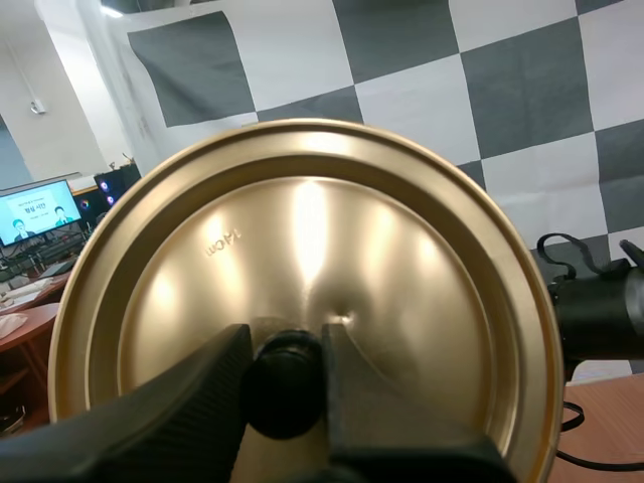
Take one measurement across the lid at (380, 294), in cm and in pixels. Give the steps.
Physical size ≈ 17.2 cm
Edge pixels: (82, 255), (553, 317)
Size in the image = √((553 - 82)² + (317 - 255)²) = 475 px
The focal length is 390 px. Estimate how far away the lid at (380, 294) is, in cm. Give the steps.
Distance = focal length × physical size / size in the image = 390 × 17.2 / 475 = 14.1 cm
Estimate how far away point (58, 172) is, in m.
4.003
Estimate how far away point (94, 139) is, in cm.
388.7
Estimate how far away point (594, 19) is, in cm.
53.6
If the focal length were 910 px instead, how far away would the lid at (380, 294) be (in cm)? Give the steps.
Distance = focal length × physical size / size in the image = 910 × 17.2 / 475 = 33.0 cm
